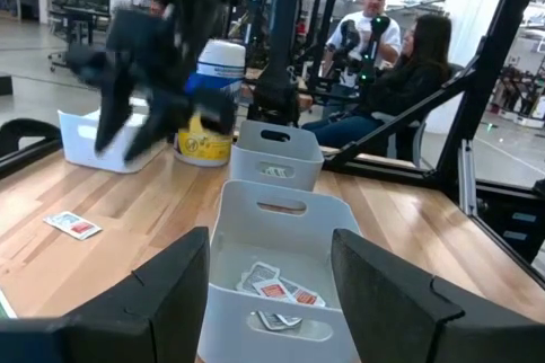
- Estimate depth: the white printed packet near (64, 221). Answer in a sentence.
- I'd say 17 in.
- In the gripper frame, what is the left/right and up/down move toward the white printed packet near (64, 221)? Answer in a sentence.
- It's 9 in left and 5 in down.
